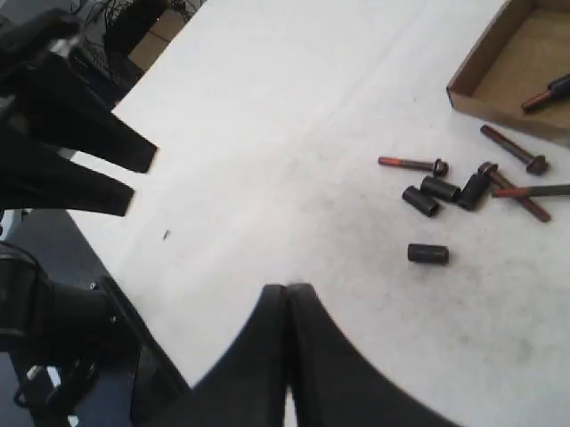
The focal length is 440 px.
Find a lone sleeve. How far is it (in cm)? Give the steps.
Position in the image: (427, 253)
Edge pixels: (407, 252), (448, 255)
Span in the image = √((448 − 407)² + (255 − 252)²) = 41 px
Actual span ≈ 3.7 cm
Depth = focal length × actual span ÷ span in the image = 440 × 3.7 ÷ 41 = 39.7 cm
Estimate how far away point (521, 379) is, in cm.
34.4
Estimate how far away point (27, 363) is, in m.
0.62
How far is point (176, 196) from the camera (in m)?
0.62
